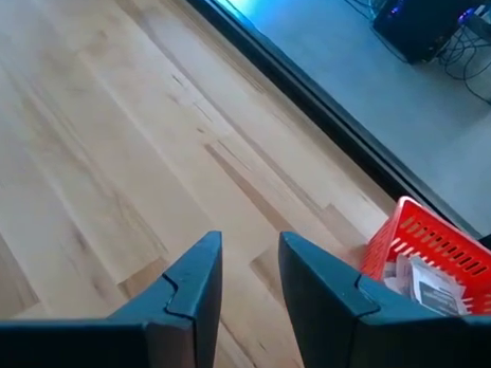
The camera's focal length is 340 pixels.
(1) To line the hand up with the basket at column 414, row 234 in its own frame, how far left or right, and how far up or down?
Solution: 15.6 centimeters to the right, 8.7 centimeters down
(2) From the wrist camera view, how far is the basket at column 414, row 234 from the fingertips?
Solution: 24.4 centimeters
